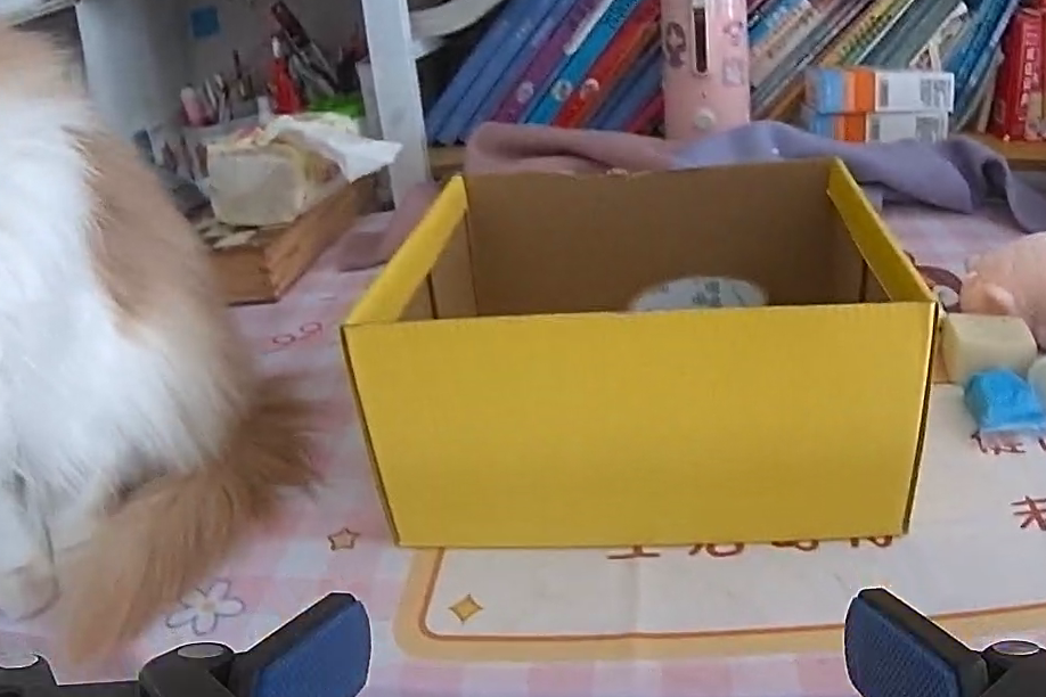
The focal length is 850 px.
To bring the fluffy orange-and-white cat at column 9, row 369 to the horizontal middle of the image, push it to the right.
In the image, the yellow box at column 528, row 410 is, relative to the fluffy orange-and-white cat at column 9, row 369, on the right.
